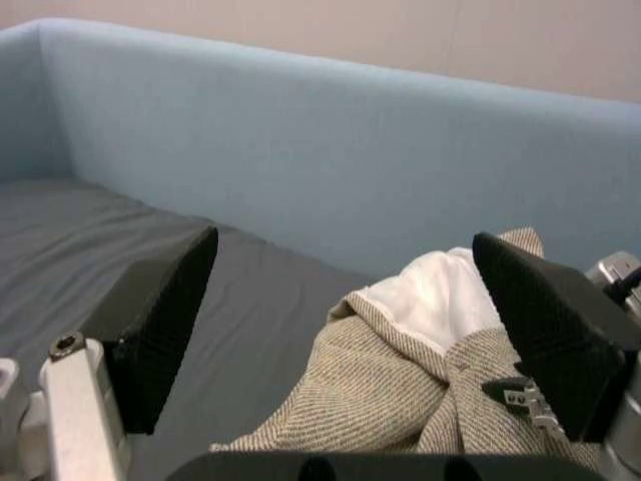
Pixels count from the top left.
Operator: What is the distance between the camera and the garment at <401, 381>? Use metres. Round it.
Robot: approximately 0.40 m
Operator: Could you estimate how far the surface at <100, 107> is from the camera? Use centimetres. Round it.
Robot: approximately 97 cm
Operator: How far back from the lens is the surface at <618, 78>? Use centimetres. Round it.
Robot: approximately 72 cm
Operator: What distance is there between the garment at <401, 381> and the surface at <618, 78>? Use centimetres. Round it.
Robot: approximately 76 cm
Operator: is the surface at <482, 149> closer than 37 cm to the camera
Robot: no
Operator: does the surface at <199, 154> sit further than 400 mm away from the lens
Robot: yes
